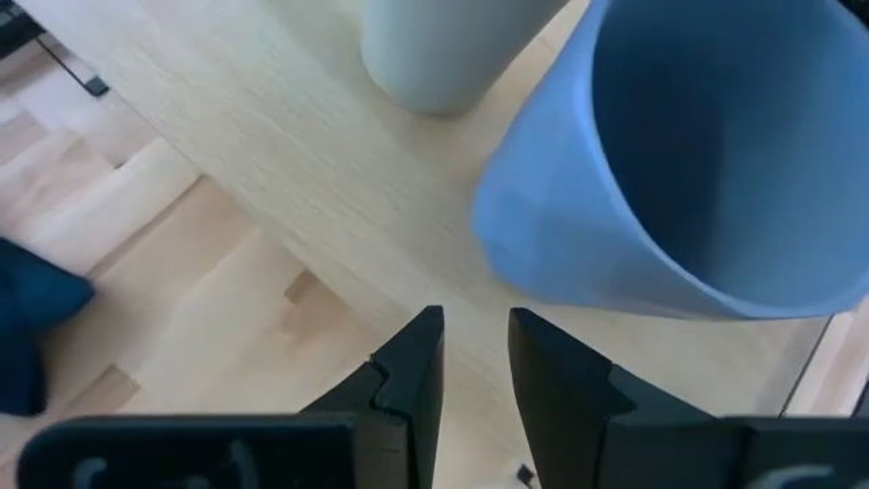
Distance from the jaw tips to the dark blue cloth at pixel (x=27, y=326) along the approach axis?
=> Something like 11.3 cm.
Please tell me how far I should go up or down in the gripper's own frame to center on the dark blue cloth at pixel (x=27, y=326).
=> It's 6.7 cm down.
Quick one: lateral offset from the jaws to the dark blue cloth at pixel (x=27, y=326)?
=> 23.6 cm left, approximately.
